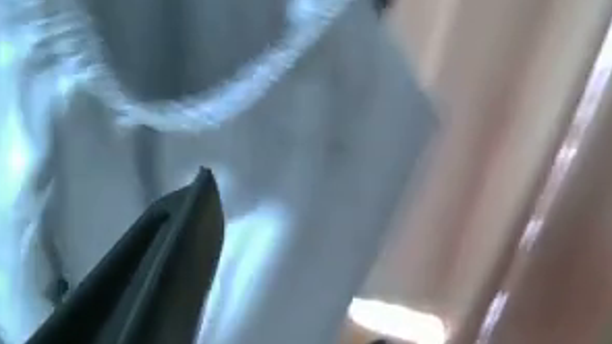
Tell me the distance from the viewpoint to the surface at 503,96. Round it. 0.86 m
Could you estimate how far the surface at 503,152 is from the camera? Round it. 0.90 m
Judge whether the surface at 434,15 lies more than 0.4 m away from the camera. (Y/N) Y
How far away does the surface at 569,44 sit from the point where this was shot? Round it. 0.76 m
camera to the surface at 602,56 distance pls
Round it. 0.74 m
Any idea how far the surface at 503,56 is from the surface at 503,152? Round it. 0.14 m
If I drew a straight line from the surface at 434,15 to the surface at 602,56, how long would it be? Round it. 0.25 m
